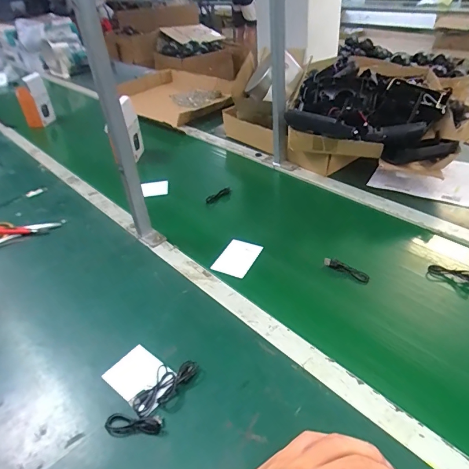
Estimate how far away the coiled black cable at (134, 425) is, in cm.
49.2
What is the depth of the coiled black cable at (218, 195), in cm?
95.7
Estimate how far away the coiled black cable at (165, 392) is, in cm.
53.5
